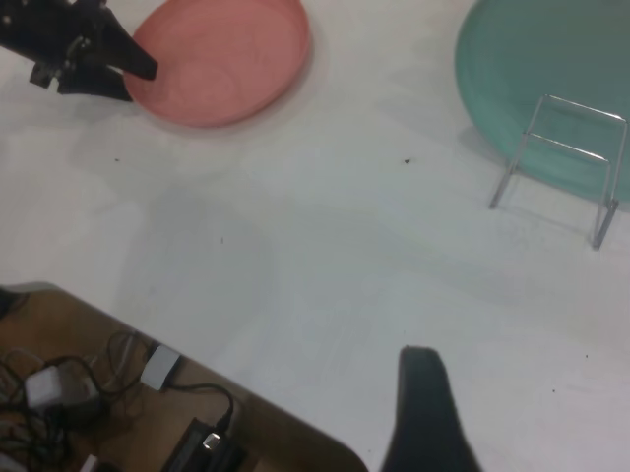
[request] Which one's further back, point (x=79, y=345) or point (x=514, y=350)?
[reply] point (x=79, y=345)
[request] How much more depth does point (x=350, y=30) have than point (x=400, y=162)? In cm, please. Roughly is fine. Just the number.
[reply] 9
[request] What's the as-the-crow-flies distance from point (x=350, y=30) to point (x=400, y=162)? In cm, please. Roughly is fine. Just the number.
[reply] 17
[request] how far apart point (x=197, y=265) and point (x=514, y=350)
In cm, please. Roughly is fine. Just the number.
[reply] 27
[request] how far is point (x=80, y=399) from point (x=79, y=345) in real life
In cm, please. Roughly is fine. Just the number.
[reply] 18
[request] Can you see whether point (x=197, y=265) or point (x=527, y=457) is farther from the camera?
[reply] point (x=197, y=265)
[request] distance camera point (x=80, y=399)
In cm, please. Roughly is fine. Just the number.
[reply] 141
